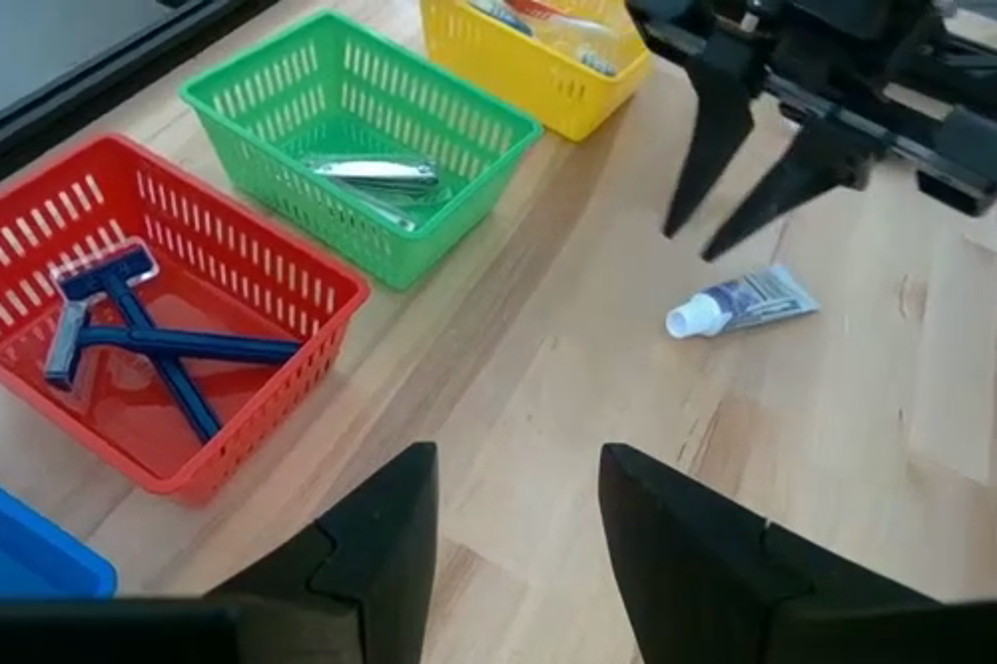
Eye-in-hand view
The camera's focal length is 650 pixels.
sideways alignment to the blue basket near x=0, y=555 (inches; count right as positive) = -7.2
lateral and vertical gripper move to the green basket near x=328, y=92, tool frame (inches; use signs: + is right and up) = (-3.7, 3.0)
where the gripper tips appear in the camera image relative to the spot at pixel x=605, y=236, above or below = below
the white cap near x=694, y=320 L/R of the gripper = right
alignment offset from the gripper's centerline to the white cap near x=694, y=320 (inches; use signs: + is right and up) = (4.2, -1.4)
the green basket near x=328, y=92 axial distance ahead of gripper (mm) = 328
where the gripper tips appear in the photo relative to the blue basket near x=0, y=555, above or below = above
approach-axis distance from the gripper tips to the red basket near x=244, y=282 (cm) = 19.7
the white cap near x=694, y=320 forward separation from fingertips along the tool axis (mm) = 220
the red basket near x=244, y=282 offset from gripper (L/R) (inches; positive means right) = -4.4
